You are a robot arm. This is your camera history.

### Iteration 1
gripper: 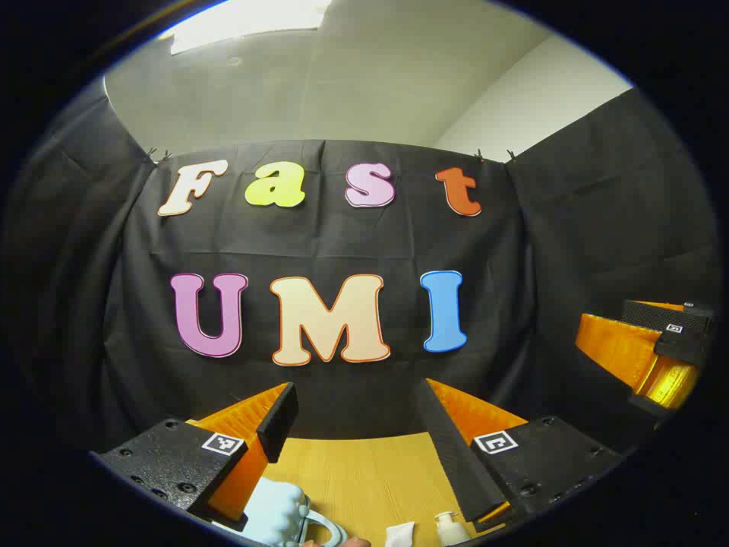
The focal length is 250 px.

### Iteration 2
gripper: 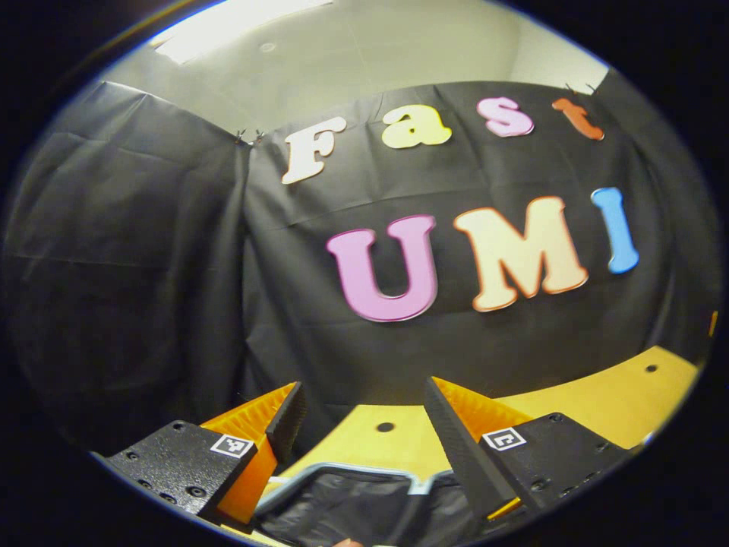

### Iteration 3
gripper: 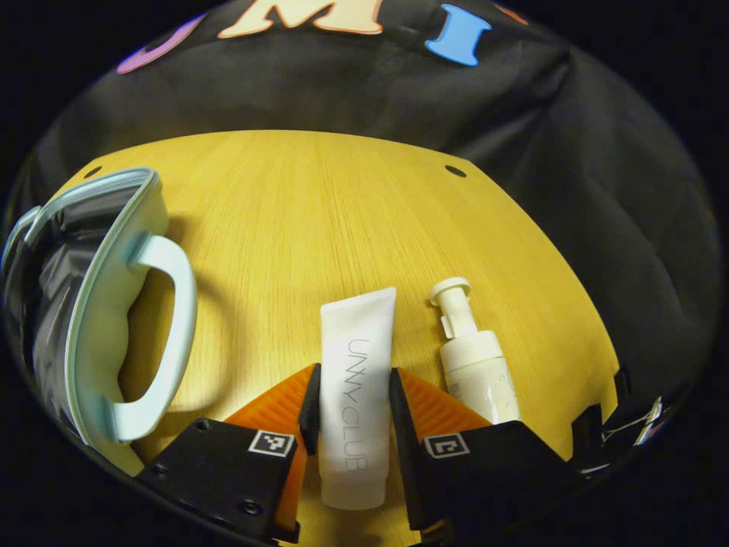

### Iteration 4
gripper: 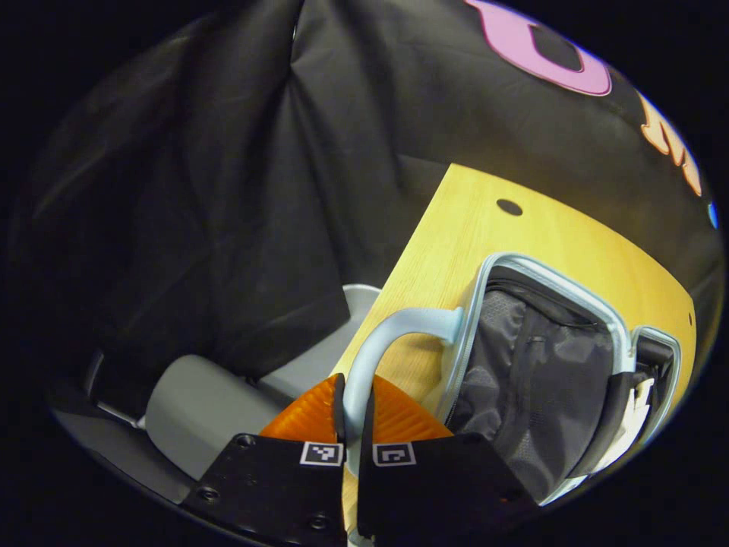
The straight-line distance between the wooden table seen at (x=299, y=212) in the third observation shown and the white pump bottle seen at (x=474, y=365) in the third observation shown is 23 centimeters.
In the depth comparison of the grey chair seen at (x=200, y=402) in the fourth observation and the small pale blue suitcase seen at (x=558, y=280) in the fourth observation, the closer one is the small pale blue suitcase.
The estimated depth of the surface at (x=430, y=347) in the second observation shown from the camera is 70 centimeters.
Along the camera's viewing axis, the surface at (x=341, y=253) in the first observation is 77 centimeters out.
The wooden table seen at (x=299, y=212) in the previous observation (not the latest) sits 25 centimeters from the camera.
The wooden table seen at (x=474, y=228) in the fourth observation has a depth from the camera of 36 centimeters.
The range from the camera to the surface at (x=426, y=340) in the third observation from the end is 70 centimeters.
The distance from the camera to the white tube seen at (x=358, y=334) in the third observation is 13 centimeters.
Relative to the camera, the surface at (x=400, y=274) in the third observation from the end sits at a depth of 74 centimeters.
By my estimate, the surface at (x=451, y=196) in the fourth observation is 43 centimeters from the camera.
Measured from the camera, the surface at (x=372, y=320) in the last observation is 25 centimeters away.
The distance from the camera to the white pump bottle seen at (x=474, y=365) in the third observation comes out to 14 centimeters.
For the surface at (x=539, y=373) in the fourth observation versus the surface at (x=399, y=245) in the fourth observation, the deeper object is the surface at (x=399, y=245) in the fourth observation.
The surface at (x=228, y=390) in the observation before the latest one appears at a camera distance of 12 centimeters.
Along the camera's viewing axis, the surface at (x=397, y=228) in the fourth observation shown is 77 centimeters out.
